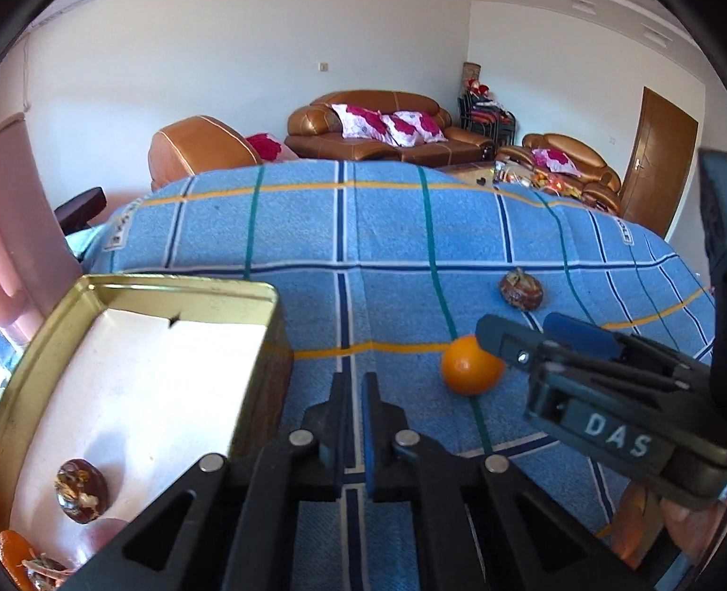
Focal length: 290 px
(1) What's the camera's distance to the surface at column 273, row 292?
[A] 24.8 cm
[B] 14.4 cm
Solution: [B]
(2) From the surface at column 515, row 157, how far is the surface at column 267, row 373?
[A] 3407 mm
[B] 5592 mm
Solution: [A]
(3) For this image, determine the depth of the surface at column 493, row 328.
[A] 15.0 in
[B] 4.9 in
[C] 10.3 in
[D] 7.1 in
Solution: [B]
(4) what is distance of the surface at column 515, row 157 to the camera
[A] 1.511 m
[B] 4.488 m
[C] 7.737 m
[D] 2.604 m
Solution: [D]
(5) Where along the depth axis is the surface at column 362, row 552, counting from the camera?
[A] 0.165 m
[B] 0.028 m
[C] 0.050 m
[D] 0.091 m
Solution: [D]
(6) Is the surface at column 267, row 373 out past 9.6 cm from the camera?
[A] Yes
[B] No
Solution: [A]
